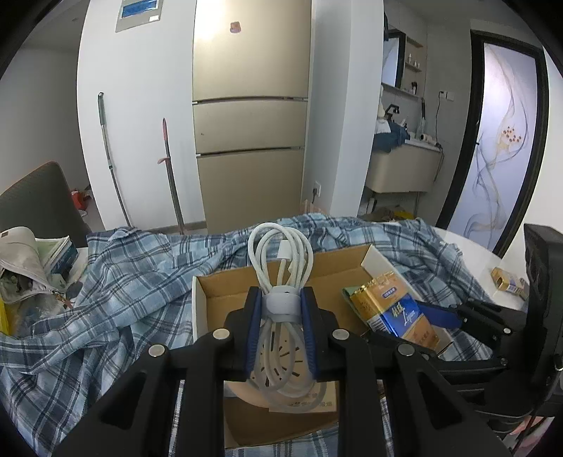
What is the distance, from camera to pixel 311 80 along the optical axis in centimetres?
123.2

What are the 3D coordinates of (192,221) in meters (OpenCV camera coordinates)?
(-0.692, -0.125, 1.583)

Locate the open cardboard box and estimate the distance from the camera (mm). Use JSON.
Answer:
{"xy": [225, 284], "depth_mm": 244}

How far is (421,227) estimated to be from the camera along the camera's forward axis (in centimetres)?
38.9

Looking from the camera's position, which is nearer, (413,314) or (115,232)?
(413,314)

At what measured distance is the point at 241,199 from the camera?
1071 millimetres

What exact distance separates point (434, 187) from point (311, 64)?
155.2 cm

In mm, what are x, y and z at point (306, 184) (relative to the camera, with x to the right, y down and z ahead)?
(198, -418, 1666)

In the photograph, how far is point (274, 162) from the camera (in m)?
1.002

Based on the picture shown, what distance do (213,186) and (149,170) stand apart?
681 mm

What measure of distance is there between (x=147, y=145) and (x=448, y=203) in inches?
98.75

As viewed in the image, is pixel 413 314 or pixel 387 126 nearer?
pixel 413 314

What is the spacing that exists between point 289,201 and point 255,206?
0.621 feet

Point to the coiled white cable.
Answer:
[280,281]

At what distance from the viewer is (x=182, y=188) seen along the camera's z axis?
1413 millimetres

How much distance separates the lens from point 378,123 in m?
1.128

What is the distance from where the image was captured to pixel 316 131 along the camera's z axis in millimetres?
1357

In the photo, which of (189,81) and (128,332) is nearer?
(128,332)

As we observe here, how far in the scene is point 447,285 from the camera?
262 mm
